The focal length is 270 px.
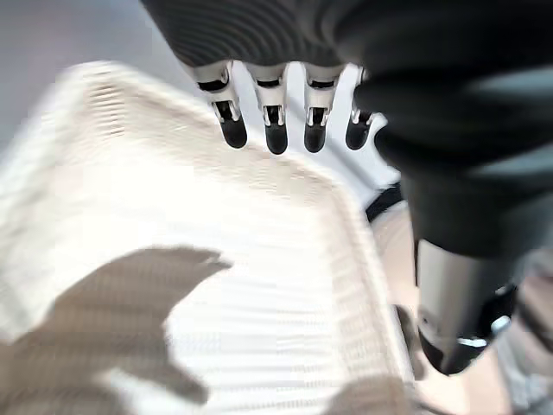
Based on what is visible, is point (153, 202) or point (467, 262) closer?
point (467, 262)

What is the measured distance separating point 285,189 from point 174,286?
18.1 centimetres

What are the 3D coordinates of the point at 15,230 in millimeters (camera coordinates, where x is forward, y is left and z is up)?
(178, 176, -5)

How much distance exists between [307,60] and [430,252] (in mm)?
60

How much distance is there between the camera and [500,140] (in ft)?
0.159

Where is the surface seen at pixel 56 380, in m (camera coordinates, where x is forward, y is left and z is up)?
(0.176, 0.147, -0.103)

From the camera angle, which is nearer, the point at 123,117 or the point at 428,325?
the point at 428,325

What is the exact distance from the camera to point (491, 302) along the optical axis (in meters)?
0.068

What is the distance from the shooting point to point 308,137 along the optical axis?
6.75 inches

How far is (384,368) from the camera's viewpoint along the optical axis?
0.909 ft

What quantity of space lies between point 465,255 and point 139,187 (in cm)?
26.6

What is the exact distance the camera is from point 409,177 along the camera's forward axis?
0.200 ft

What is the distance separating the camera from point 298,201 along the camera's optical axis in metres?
0.366

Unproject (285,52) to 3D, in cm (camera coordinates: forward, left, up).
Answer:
(7.2, -0.1, 4.5)

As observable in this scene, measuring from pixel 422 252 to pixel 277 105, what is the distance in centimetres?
11.0

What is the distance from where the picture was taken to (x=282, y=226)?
0.342 metres

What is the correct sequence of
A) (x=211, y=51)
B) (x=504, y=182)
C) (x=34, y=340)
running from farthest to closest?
(x=34, y=340)
(x=211, y=51)
(x=504, y=182)

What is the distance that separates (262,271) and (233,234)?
2.00 inches

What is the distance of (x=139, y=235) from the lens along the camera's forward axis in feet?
0.789

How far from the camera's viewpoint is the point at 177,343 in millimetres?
226

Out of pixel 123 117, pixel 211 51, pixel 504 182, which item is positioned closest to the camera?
pixel 504 182

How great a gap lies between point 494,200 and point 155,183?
27.4 cm

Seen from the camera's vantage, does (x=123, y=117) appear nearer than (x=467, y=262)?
No
